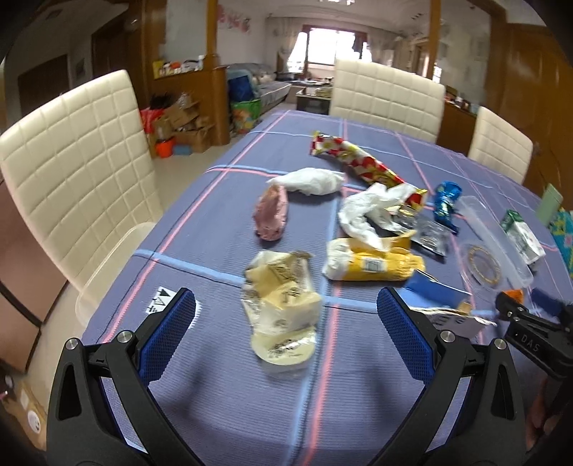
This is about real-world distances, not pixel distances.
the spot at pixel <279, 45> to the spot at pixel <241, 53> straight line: 1.66 metres
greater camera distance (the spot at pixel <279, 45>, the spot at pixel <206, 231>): the spot at pixel <279, 45>
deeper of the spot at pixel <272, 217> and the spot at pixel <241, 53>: the spot at pixel <241, 53>
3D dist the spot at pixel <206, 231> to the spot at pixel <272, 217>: 0.07 metres
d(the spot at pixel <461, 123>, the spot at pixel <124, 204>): 2.41 metres
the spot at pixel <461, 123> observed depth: 1.37 metres
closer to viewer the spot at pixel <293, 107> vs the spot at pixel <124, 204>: the spot at pixel <124, 204>
